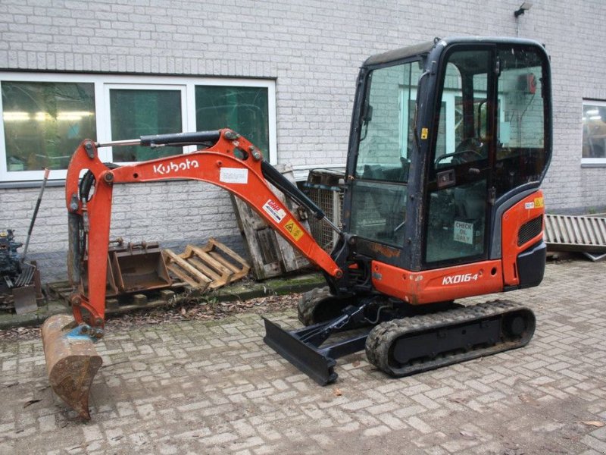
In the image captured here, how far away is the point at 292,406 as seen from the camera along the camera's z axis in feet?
14.3

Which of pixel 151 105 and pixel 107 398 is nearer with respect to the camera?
pixel 107 398

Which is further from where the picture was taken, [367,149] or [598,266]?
[598,266]

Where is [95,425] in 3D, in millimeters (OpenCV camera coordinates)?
(-1398, 1332, 4051)

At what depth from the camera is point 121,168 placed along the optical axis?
4.25 meters

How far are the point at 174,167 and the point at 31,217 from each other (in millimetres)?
3504

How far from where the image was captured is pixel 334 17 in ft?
28.7

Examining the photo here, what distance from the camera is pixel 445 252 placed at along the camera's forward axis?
197 inches

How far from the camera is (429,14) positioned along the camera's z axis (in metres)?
9.66

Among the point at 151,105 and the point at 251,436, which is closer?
the point at 251,436

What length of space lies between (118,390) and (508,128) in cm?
385

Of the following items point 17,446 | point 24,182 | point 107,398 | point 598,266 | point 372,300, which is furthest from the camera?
point 598,266

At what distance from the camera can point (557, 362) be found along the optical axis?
517 cm

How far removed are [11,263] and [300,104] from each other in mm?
4358

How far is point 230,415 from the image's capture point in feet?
13.8

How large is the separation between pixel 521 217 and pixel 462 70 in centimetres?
137

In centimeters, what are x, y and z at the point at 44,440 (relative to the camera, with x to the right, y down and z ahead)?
(-166, 137, 386)

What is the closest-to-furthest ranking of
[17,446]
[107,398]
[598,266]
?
[17,446]
[107,398]
[598,266]

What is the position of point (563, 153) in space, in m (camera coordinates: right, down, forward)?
(4.98, -1.41, 11.46)

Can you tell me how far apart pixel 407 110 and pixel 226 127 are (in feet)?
12.0

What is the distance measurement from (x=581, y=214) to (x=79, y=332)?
10.3 m

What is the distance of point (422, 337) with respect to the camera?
4.92m

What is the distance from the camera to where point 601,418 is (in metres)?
4.11
